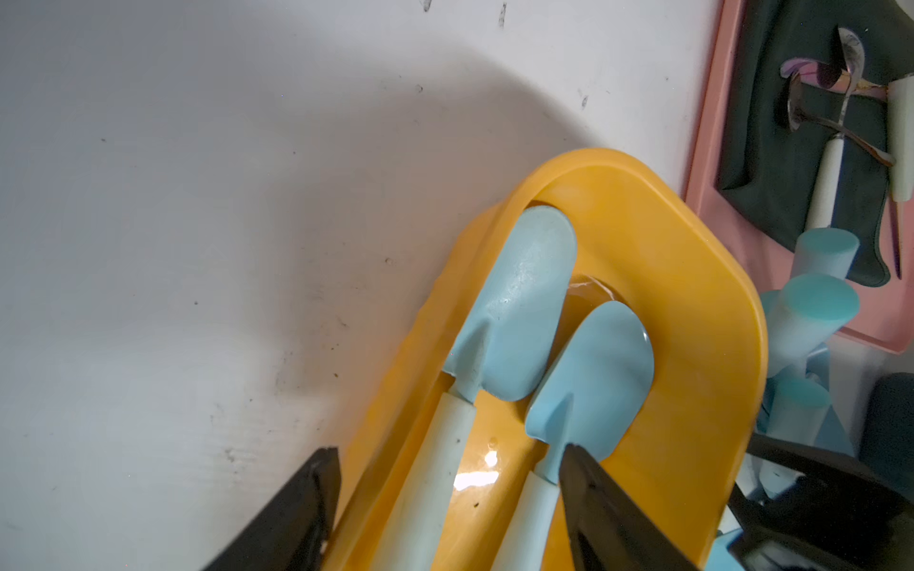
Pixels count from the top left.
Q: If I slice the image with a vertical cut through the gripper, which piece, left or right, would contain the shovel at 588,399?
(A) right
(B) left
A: A
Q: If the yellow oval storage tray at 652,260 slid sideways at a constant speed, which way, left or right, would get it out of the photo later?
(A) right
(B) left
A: B
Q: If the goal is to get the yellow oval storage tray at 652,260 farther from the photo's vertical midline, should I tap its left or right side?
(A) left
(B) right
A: A
